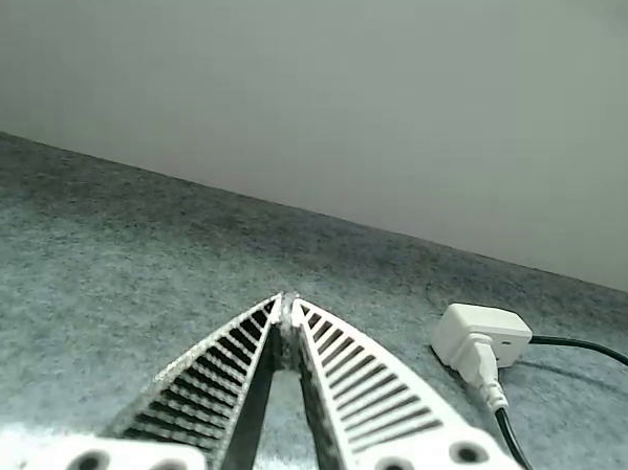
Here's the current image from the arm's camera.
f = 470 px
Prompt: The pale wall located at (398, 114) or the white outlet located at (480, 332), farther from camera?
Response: The pale wall sits farther back.

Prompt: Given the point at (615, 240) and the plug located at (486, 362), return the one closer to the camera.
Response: The plug located at (486, 362) is in front.

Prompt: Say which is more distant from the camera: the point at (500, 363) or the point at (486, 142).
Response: That would be the point at (486, 142).

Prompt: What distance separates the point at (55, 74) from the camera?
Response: Its depth is about 31.3 centimetres.

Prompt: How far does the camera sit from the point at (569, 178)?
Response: The camera is 38.6 centimetres from the point at (569, 178).

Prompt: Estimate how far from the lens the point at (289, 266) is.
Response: Roughly 28.7 centimetres.

